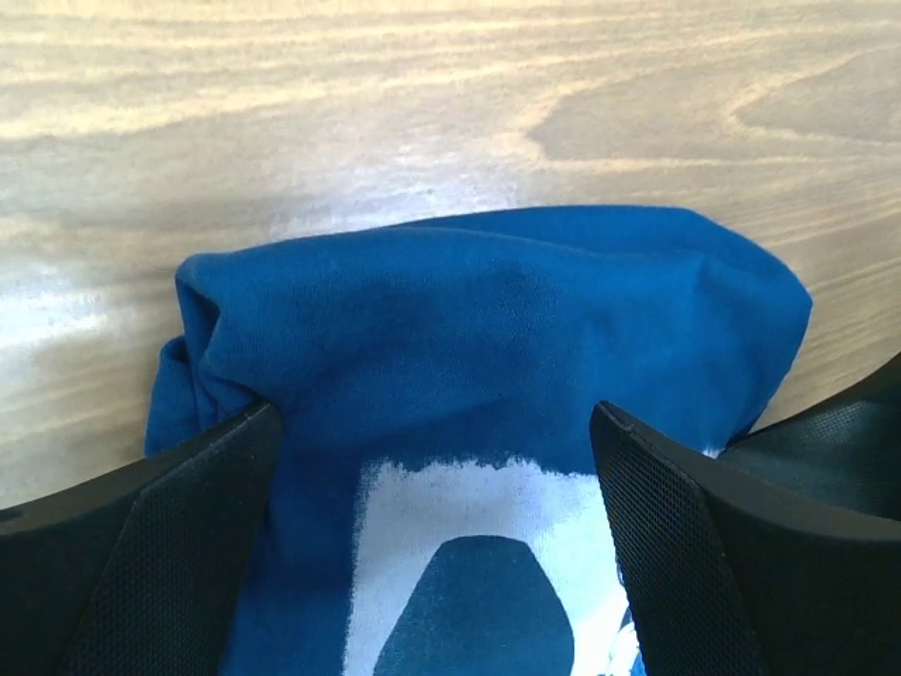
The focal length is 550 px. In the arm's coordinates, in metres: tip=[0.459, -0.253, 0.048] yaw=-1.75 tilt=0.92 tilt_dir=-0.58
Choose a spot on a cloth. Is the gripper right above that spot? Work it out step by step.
Cloth: at (437, 358)
Going straight down, the gripper lands at: (419, 409)
Offset right in the image: about 0.005 m
Offset up in the image: about 0.014 m
Image right, in the arm's axes = (cos(yaw), sin(yaw)) = (cos(-1.75), sin(-1.75)) = (-0.178, -0.984)
Image up, in the arm's axes = (-sin(yaw), cos(yaw)) = (0.984, -0.178)
Move = offset right * image right + offset up * image up = 0.005 * (-0.178, -0.984) + 0.014 * (0.984, -0.178) = (0.013, -0.007) m
Goal = tip + move = (0.459, -0.253) + (0.013, -0.007) = (0.472, -0.260) m
Distance to move = sqrt(0.013^2 + (-0.007)^2) = 0.015 m
Lined up (within 0.02 m)? 0.015 < 0.02, so yes
